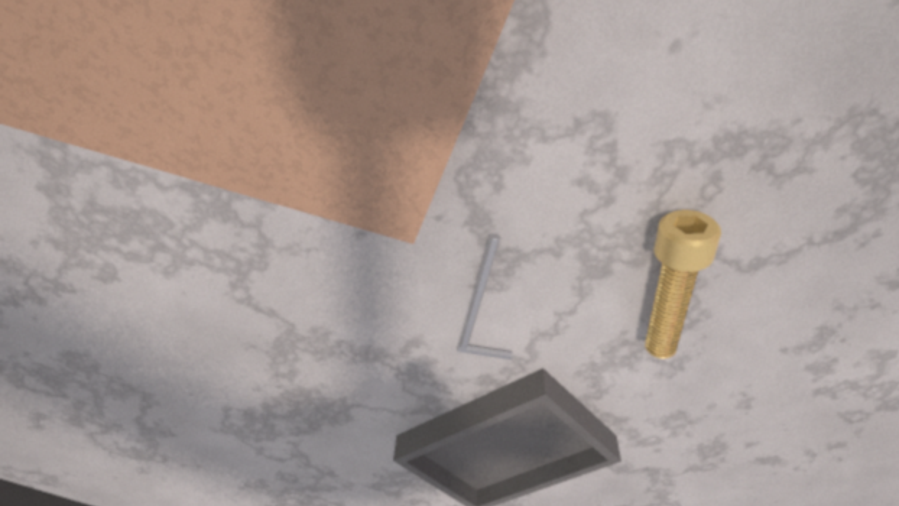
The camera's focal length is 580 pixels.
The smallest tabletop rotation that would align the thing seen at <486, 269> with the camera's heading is 7°.
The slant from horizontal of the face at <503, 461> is 0°.
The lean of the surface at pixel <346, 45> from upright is 80°.
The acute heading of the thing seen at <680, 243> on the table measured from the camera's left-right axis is 85°.
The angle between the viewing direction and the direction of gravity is 39°.
